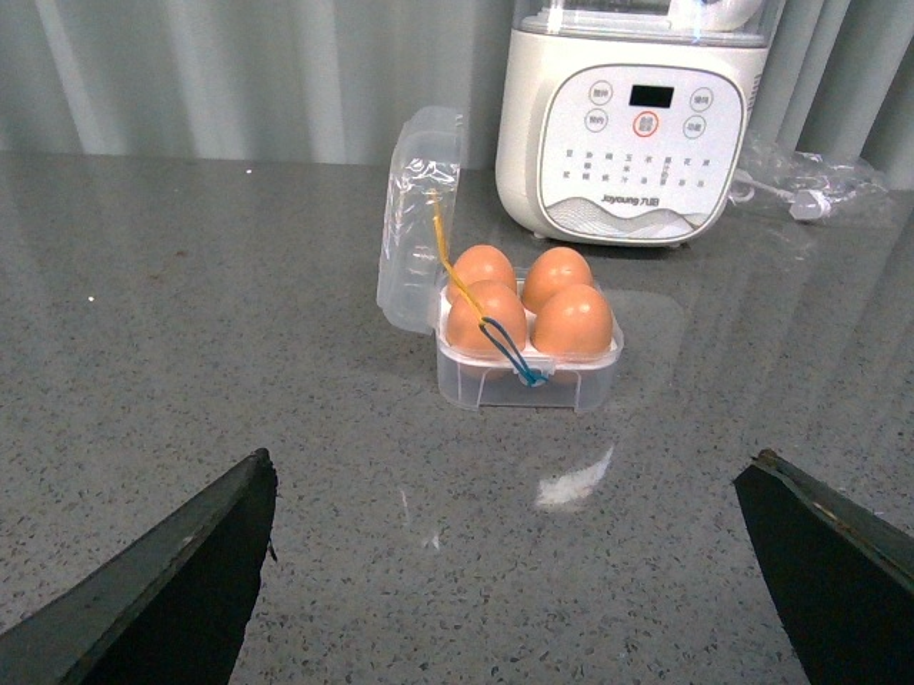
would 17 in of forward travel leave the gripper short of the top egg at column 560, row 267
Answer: no
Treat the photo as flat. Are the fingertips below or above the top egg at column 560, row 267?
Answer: below
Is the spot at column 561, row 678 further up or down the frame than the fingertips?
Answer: down
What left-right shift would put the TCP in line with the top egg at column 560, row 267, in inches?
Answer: right 2.0 in
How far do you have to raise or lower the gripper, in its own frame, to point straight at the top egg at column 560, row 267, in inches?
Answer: down 2.1 in
